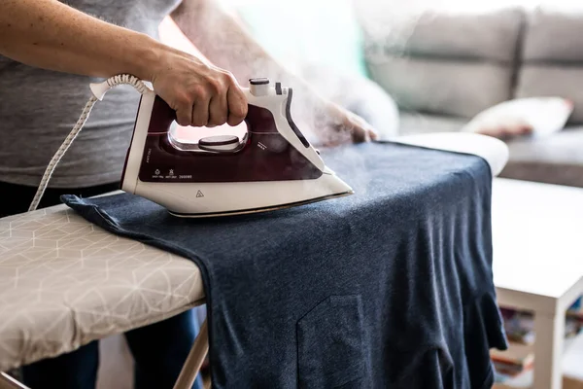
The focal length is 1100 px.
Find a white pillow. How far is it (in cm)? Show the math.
Position in the image: (523, 117)
Opposite edges: (463, 126), (572, 110)
Span in pixels = √((572 - 463)² + (126 - 110)²) = 110 px
True span ≈ 33.7 cm
Distance from the camera = focal length × true span / span in pixels = 1100 × 33.7 / 110 = 337.0 cm
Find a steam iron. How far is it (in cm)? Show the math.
Position in the image: (228, 160)
Opposite edges: (125, 160), (351, 188)
Span in pixels = √((351 - 125)² + (188 - 160)²) = 228 px
True span ≈ 29.9 cm
Distance from the camera = focal length × true span / span in pixels = 1100 × 29.9 / 228 = 144.3 cm
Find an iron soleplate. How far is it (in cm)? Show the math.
Position in the image: (261, 208)
Opposite edges: (168, 212), (353, 193)
Span in pixels = √((353 - 168)² + (212 - 193)²) = 186 px
True span ≈ 24.4 cm
Distance from the camera = focal length × true span / span in pixels = 1100 × 24.4 / 186 = 144.3 cm
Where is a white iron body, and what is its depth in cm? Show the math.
Position in the image: (230, 191)
Opposite edges: (125, 169), (351, 189)
Span in pixels = √((351 - 125)² + (189 - 169)²) = 227 px
True span ≈ 29.7 cm
Distance from the camera = focal length × true span / span in pixels = 1100 × 29.7 / 227 = 143.9 cm
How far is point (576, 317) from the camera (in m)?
2.374
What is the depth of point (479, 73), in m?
3.802
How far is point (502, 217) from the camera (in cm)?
230.6
